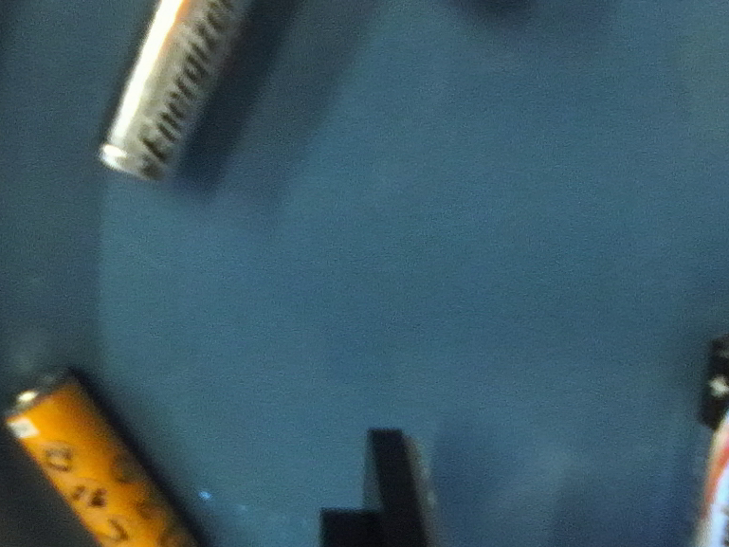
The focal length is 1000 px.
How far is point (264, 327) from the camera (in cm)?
17.3
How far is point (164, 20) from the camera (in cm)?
14.0
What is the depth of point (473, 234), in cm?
16.3
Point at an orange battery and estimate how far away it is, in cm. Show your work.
Position in the image: (108, 490)
Edges: (71, 508), (137, 460)
Size in pixels = √((137 − 71)² + (508 − 460)²) = 82 px
Real size ≈ 1.4 cm
Depth = focal length × real size / size in pixels = 1000 × 1.4 / 82 = 17.1 cm
